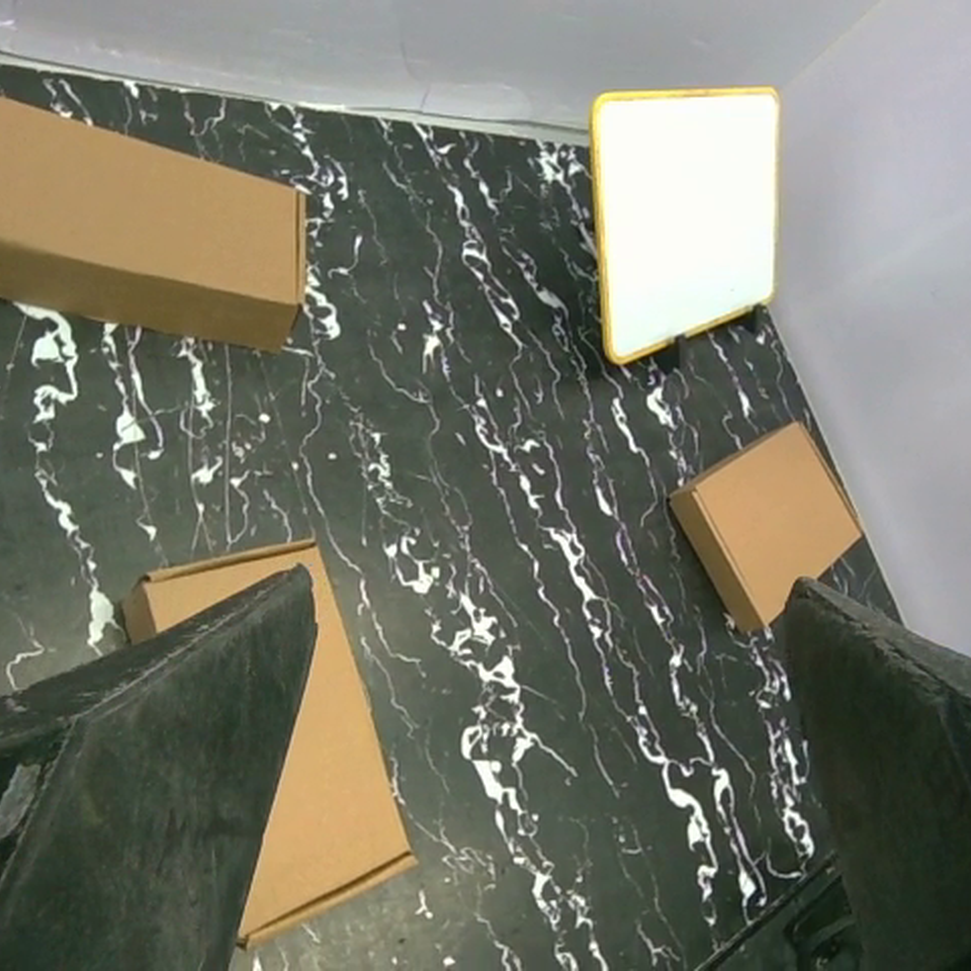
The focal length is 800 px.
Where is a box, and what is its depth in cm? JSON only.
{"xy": [75, 217], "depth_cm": 43.0}
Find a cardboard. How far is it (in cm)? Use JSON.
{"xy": [767, 520], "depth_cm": 71.6}
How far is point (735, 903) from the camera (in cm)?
58.8
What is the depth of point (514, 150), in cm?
74.2
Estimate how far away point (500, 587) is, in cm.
56.6
